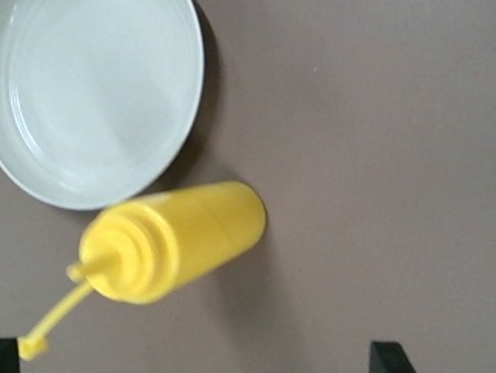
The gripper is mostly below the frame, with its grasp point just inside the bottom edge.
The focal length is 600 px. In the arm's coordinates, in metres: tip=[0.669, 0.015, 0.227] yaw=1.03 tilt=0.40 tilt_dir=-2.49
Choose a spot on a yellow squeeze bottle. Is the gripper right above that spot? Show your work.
Yellow squeeze bottle: pixel (148, 244)
Spot straight below the gripper: (352, 242)
Gap right in the picture ≈ -0.061 m
Gap up in the picture ≈ 0.017 m
Picture right, in the arm's axes = (cos(yaw), sin(yaw)) = (cos(1.03), sin(1.03)) = (0.515, 0.857)
Picture up, in the arm's axes = (-sin(yaw), cos(yaw)) = (-0.857, 0.515)
Move = gap right × picture right + gap up × picture up = -0.061 × (0.515, 0.857) + 0.017 × (-0.857, 0.515) = (-0.046, -0.044) m
Target = tip + move = (0.669, 0.015) + (-0.046, -0.044) = (0.623, -0.029) m
Distance to move = √((-0.046)² + (-0.044)²) = 0.064 m
Lined up (within 0.02 m)? 0.064 ≥ 0.02, so no
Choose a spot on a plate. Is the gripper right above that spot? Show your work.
Plate: pixel (90, 51)
Spot straight below the gripper: (352, 242)
Gap right in the picture ≈ -0.193 m
Gap up in the picture ≈ 0.134 m
Picture right, in the arm's axes = (cos(yaw), sin(yaw)) = (cos(1.03), sin(1.03)) = (0.515, 0.857)
Picture up, in the arm's axes = (-sin(yaw), cos(yaw)) = (-0.857, 0.515)
Move = gap right × picture right + gap up × picture up = -0.193 × (0.515, 0.857) + 0.134 × (-0.857, 0.515) = (-0.214, -0.096) m
Target = tip + move = (0.669, 0.015) + (-0.214, -0.096) = (0.455, -0.081) m
Distance to move = √((-0.214)² + (-0.096)²) = 0.235 m
Lined up (within 0.02 m)? 0.235 ≥ 0.02, so no
